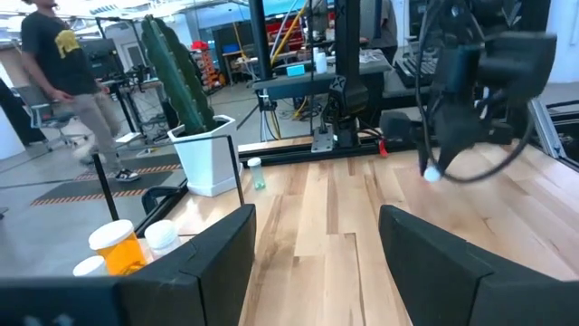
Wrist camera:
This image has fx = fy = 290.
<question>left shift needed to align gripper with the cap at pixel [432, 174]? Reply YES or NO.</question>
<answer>NO</answer>
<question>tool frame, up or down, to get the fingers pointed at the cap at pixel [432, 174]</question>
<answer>down</answer>
